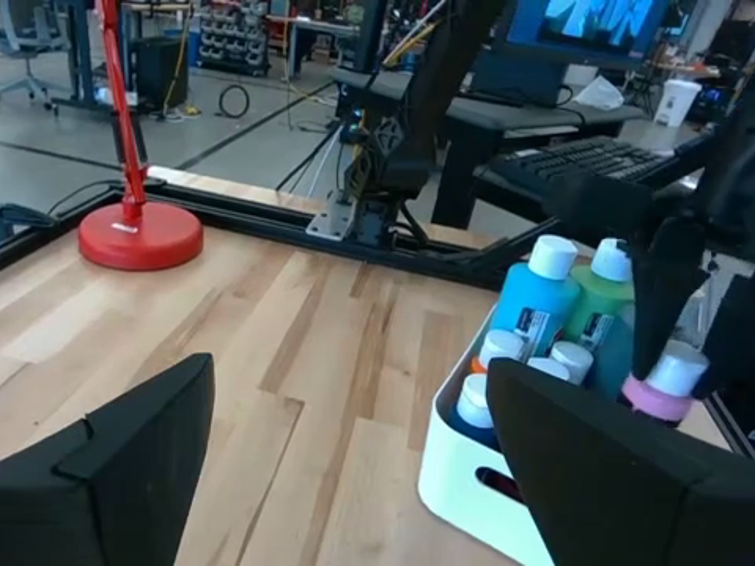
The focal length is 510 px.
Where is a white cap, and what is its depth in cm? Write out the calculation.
Location: (556, 252)
Endpoints: (545, 277), (560, 237)
Apparent span = sqrt((560 - 545)**2 + (277 - 237)**2) = 43 px
True span ~ 3.0 cm
Distance from the camera = focal length * true span / apparent span = 510 * 3.0 / 43 = 35.6 cm
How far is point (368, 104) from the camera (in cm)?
105.3
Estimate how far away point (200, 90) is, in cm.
522.5
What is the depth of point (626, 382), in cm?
29.8
